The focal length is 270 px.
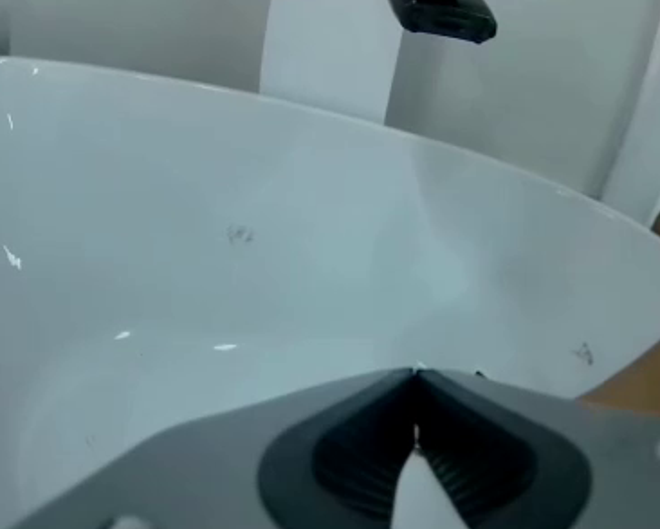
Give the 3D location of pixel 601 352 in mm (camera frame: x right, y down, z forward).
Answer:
(393, 150, 273)

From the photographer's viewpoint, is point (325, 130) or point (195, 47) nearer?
point (325, 130)

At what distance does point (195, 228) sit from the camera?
1.382 feet

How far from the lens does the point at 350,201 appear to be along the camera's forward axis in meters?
0.407

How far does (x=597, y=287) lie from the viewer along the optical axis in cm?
28.7

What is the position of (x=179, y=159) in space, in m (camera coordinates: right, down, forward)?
(-0.227, -0.145, 0.379)

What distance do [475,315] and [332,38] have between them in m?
0.519

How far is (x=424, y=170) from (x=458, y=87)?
30.5 centimetres

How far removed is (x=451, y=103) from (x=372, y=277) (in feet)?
1.432

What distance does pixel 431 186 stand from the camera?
0.391m

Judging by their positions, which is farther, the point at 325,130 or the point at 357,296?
the point at 357,296

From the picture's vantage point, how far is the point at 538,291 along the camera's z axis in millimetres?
372

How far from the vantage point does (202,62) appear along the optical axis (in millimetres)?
473

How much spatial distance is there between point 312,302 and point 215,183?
0.245m

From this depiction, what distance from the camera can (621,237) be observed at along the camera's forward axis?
0.851 feet

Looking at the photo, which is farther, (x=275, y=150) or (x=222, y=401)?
(x=222, y=401)

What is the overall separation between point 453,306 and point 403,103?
444mm

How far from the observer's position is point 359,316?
49.7 cm

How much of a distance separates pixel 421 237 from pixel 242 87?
471 millimetres

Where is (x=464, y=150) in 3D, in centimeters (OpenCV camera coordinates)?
(20.5, -18.1, 36.8)

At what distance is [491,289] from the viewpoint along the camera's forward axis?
0.426 metres
